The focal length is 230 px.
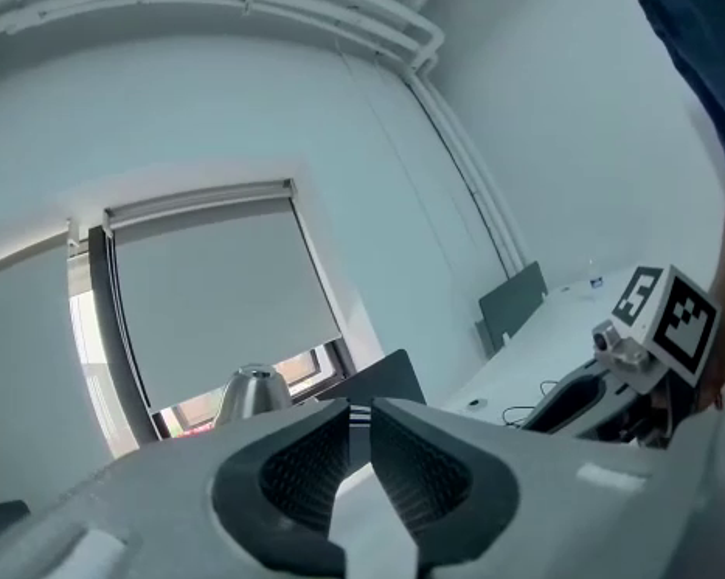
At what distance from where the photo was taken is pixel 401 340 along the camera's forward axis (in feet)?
2.650

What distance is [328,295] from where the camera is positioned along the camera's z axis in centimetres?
92.3

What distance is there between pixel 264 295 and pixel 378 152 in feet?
2.789

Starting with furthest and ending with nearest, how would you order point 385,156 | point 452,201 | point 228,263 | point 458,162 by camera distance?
point 458,162 > point 452,201 > point 385,156 > point 228,263

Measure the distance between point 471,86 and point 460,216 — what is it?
45.06 inches

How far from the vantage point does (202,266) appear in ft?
2.369

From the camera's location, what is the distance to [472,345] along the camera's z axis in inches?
39.38

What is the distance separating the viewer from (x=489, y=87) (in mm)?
1227

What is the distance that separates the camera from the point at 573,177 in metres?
1.049

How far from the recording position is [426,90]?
4.706 feet

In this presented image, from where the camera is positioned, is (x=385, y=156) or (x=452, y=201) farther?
(x=452, y=201)

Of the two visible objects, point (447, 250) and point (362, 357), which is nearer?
point (362, 357)

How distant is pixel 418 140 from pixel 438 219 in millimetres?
591

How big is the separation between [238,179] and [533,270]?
5.337ft

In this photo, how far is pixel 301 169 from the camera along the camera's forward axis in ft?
2.821

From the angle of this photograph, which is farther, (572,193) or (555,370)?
(572,193)

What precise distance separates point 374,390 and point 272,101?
1.226 m

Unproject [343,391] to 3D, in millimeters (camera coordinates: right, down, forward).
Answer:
(-49, 264, 576)

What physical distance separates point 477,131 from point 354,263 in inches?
59.66

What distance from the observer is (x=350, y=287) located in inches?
31.29

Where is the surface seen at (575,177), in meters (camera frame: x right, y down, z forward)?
(1.295, -0.686, 1.040)

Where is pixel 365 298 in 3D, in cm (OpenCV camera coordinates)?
(1.0, 3.1, 78.7)

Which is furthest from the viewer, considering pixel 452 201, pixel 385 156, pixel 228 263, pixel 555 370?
pixel 452 201
